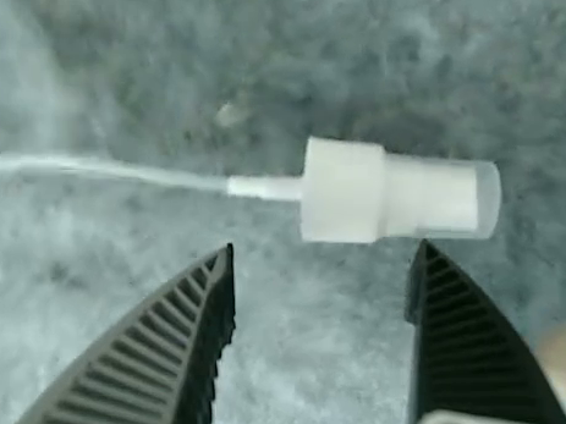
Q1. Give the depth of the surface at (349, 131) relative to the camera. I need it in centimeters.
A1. Looks like 13.3 centimeters.

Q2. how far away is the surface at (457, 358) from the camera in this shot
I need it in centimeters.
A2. Somewhere near 9.5 centimeters.

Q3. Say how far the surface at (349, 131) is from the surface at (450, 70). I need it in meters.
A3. That's roughly 0.027 meters.

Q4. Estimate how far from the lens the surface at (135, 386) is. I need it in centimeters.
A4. 9.0 centimeters from the camera.

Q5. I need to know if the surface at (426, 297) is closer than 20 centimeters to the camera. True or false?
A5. True

